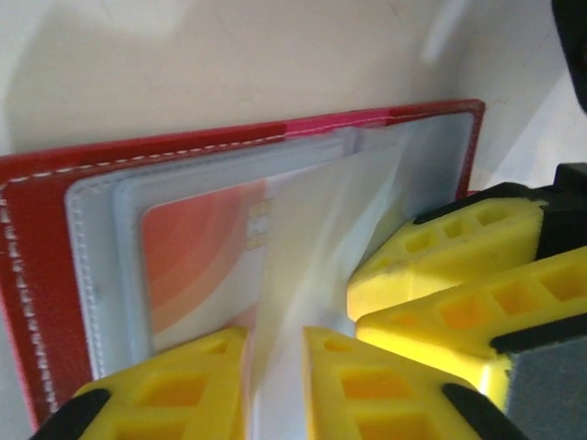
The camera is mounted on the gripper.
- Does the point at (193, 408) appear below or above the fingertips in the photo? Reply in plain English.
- The point at (193, 408) appears below the fingertips in the photo.
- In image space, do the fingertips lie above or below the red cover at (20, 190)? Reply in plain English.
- In the picture, the fingertips are below the red cover at (20, 190).
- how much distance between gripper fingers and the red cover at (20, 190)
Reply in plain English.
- 2.5 inches, roughly.
